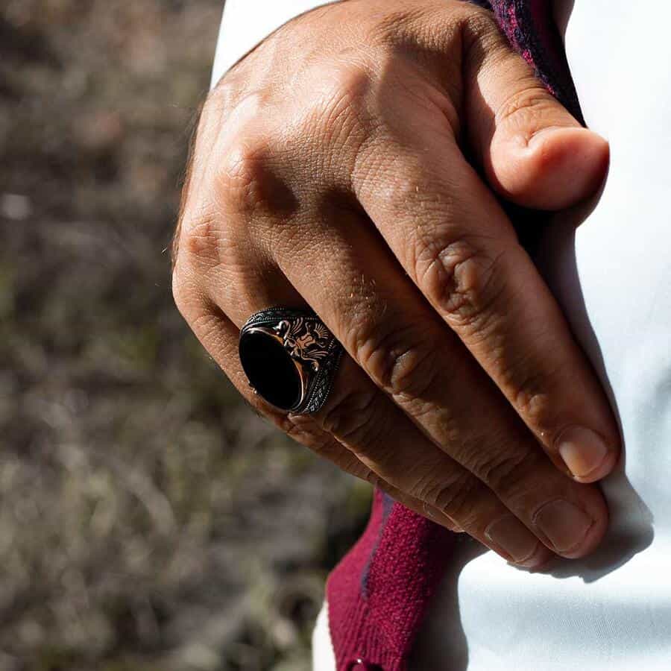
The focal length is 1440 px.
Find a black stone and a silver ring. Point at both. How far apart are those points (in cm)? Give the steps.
Black stone: pixel (270, 370), depth: about 29.5 cm
Silver ring: pixel (289, 358), depth: about 28.4 cm
Offset in the image plane: about 0.5 cm
Depth offset = 29.5 - 28.4 = 1.1 cm
Straight-line distance = sqrt(offset in the image plane^2 + depth offset^2) = sqrt(0.5^2 + 1.1^2) = 1.2 cm
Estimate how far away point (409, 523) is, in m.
0.318
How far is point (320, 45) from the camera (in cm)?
28.5
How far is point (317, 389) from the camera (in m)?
0.289
